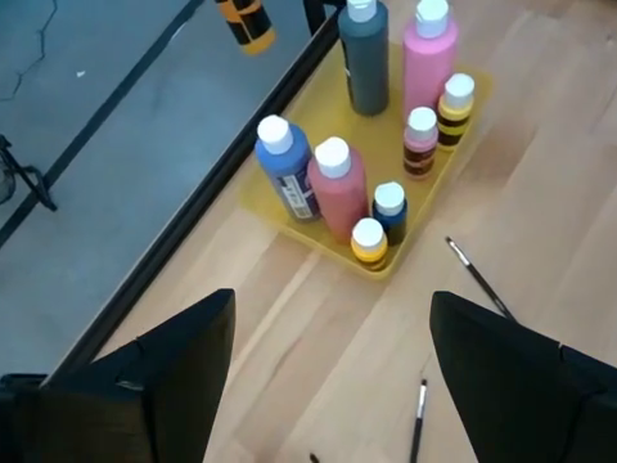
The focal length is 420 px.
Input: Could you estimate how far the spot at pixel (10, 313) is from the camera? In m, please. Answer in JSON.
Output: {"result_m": 1.51}
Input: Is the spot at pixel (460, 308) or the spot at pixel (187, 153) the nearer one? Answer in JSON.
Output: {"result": "spot at pixel (460, 308)"}
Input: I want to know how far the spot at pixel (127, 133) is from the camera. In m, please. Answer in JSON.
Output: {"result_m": 1.71}
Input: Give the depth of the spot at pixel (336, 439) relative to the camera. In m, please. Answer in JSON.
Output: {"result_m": 0.41}
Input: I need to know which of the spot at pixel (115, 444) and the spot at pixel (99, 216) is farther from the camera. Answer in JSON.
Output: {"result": "spot at pixel (99, 216)"}
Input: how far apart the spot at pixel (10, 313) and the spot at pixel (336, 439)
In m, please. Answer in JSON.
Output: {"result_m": 1.59}
